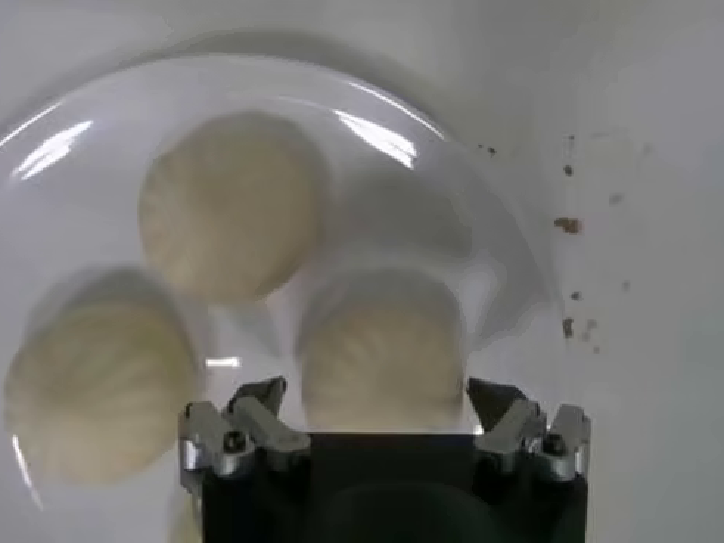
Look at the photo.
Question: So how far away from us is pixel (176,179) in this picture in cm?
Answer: 21.5 cm.

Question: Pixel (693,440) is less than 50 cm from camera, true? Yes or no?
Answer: Yes.

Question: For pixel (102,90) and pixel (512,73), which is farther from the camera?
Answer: Pixel (512,73).

